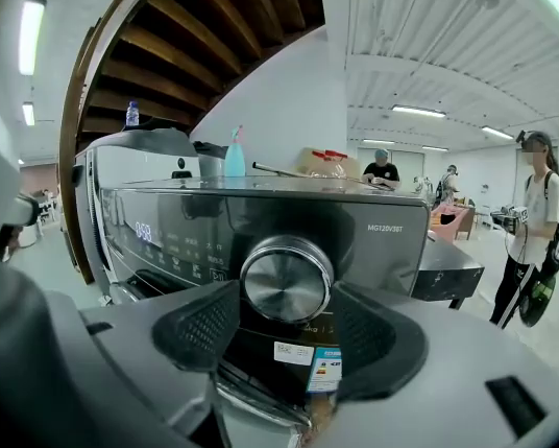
[request] What distance separates point (276,220) from the dial located at (285,279)?
[reply] Roughly 4.0 cm
[request] Range to point (426,154)?
[reply] Roughly 468.3 cm
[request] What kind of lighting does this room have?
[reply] Bright white ceiling strip lights
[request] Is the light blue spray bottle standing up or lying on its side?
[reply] The spray bottle is standing upright.
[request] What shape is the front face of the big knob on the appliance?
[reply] Round, like a disc
[request] point (197,148) vs point (330,70), which is further away
[reply] Point (330,70)
[request] Let me know the depth of the dial located at (285,279).
[reply] Roughly 10.0 cm
